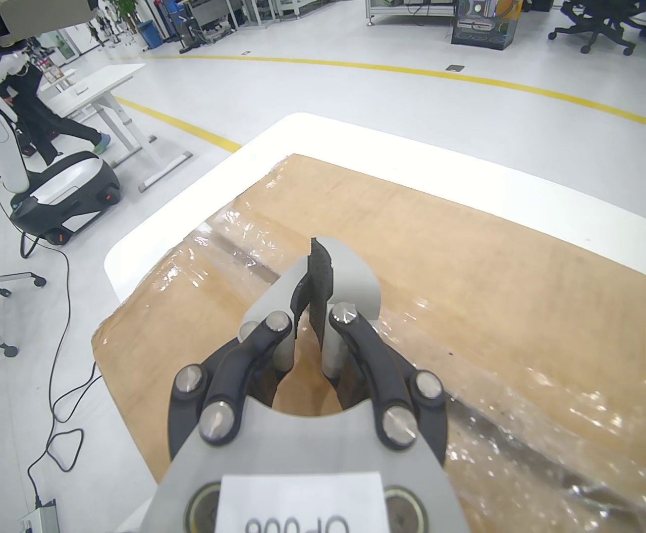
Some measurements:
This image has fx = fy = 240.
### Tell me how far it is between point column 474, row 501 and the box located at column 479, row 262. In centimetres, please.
11.2

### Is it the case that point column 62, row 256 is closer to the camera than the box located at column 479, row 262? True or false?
False.

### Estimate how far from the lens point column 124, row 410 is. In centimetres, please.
14.0

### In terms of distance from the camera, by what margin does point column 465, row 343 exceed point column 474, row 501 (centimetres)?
3.1

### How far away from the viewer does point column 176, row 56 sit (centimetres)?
379.2

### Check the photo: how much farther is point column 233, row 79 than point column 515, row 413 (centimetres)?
252.5

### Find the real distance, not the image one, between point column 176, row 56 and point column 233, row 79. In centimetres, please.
227.1

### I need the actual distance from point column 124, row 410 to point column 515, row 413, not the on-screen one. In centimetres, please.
20.4

